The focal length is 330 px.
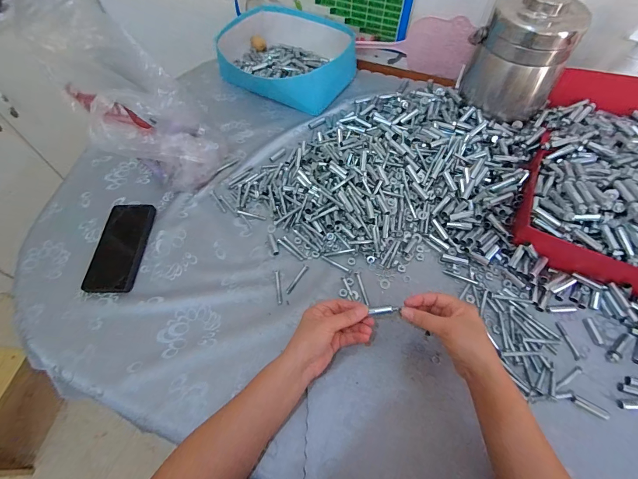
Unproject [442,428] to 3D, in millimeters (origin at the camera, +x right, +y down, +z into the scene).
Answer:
(154, 237, 407)

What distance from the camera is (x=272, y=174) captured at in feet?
2.042

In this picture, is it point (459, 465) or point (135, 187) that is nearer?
point (459, 465)

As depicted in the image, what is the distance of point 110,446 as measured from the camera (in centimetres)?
102.8

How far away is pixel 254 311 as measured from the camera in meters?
0.491

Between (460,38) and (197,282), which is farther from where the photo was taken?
(460,38)

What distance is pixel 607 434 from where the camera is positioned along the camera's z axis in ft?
1.313

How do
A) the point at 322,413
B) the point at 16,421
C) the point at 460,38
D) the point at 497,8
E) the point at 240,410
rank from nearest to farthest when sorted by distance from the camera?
the point at 240,410, the point at 322,413, the point at 497,8, the point at 460,38, the point at 16,421

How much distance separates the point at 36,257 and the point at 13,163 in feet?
2.246

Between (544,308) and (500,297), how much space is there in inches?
2.47

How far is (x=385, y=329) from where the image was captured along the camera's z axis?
1.549 feet

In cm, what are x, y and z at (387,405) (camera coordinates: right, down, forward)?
(8.9, 21.5, 42.2)

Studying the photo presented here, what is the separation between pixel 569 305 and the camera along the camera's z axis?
0.484 meters

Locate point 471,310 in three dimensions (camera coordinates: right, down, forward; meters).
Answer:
(0.184, 0.086, 0.393)

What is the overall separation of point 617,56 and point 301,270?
0.763 m

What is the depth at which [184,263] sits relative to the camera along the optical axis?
53.5 centimetres

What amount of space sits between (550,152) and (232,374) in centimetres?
61.5

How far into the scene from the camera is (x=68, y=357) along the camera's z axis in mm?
460

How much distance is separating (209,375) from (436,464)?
1.003 feet

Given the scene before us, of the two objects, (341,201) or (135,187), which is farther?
(135,187)

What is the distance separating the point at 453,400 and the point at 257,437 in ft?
0.832

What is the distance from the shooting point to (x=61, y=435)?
1.041 metres

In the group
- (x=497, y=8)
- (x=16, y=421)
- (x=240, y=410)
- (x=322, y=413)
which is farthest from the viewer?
(x=16, y=421)
